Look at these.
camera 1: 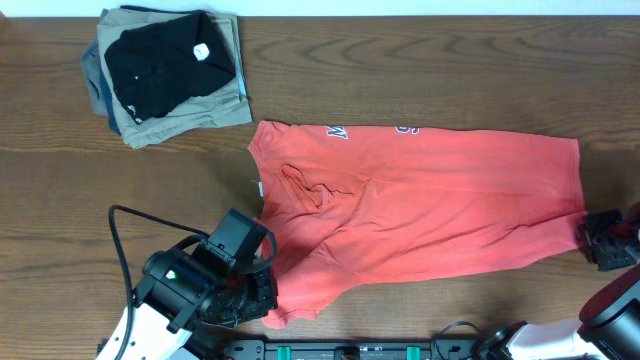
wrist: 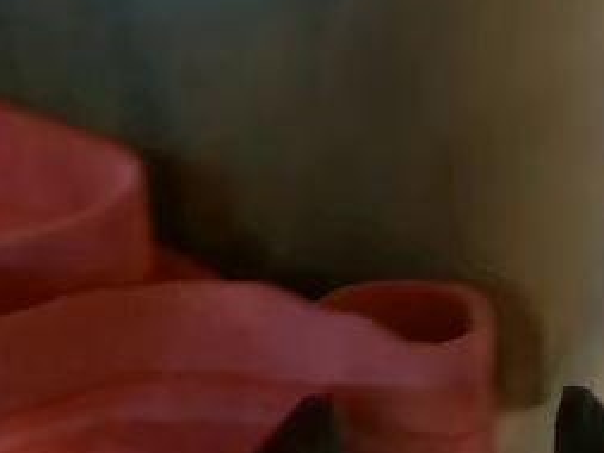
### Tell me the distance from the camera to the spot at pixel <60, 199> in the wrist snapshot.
0.10 m.

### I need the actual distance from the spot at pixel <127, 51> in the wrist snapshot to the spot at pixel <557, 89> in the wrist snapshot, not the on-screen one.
0.05 m.

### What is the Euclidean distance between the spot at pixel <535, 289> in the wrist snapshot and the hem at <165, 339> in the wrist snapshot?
0.05 m.

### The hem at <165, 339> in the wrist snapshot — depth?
0.10 m.

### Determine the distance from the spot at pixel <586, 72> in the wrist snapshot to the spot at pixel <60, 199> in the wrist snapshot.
0.07 m.

